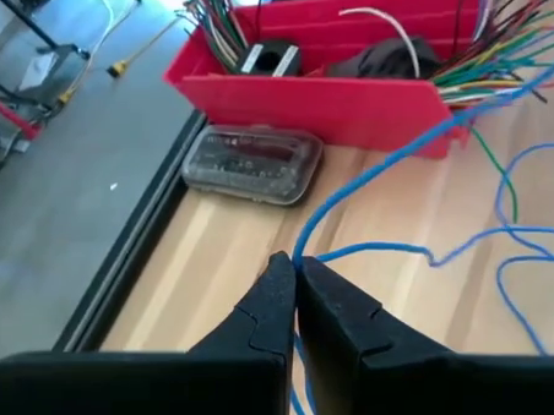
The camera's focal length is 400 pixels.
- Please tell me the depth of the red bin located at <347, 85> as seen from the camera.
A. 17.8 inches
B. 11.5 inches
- B
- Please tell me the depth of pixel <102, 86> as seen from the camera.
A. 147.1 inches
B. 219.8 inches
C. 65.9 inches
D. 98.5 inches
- D
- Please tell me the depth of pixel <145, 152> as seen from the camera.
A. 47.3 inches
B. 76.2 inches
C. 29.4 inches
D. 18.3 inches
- B
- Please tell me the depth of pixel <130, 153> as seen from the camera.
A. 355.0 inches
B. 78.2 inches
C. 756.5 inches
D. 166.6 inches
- B
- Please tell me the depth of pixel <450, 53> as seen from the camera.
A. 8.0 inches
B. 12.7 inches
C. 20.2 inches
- B
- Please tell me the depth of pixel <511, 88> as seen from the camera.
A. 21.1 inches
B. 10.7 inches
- B
